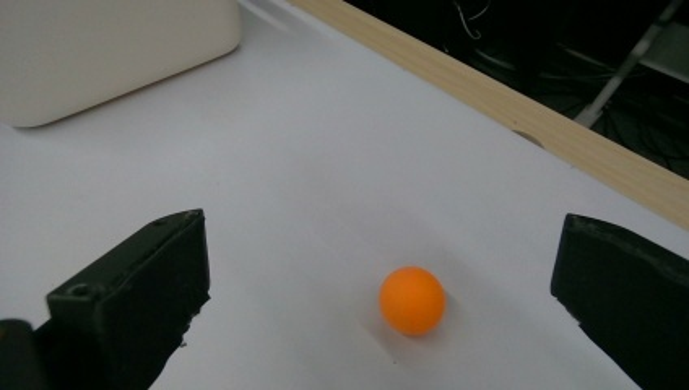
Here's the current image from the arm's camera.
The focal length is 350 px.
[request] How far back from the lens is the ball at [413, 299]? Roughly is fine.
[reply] I'd say 8 inches.
